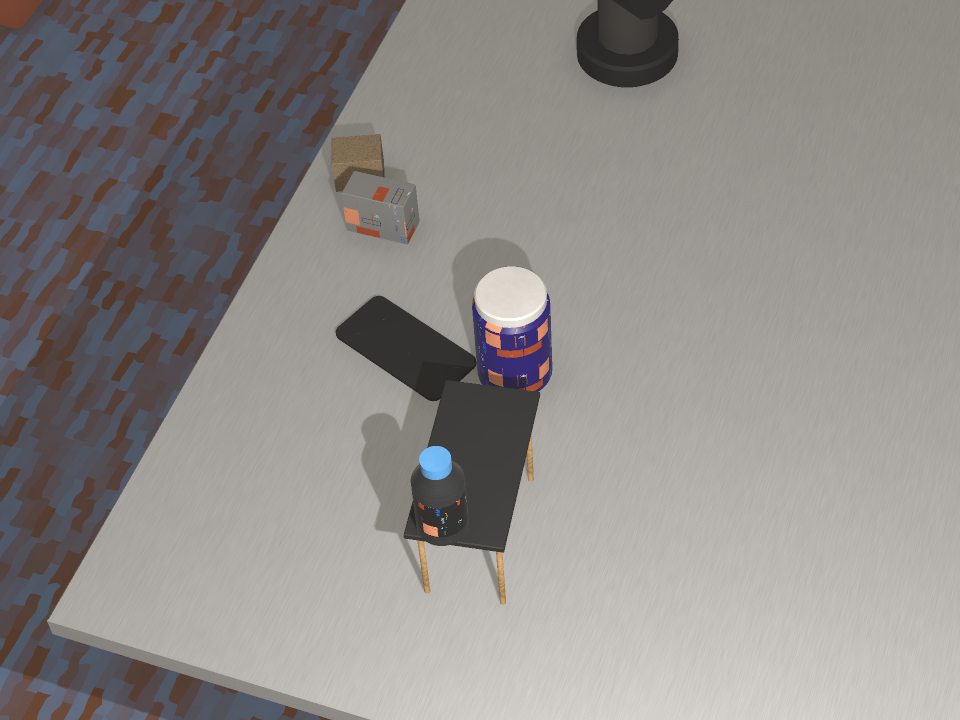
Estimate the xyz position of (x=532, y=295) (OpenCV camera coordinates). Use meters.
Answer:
(0.056, -0.069, 2.007)

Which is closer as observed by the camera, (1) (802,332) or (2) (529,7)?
(1) (802,332)

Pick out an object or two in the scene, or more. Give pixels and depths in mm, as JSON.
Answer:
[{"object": "bottle", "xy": [439, 498], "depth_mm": 1760}]

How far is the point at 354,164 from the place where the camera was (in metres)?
2.28

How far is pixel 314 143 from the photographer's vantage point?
3.33m

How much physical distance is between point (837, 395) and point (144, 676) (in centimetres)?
112.5

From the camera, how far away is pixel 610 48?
2.40 meters

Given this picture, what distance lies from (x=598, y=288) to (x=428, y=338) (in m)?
0.21

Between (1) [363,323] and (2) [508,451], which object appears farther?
(1) [363,323]

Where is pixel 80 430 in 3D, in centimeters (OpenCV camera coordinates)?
(-62.6, 11.1, 294.5)

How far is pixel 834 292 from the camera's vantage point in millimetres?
2169

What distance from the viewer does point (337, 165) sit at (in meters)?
2.28

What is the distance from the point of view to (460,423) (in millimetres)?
1912

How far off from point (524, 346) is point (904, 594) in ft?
1.55

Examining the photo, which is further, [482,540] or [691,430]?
[691,430]

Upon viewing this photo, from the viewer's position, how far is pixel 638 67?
2.38 m

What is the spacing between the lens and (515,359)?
2033 mm

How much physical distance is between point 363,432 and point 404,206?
0.29 meters
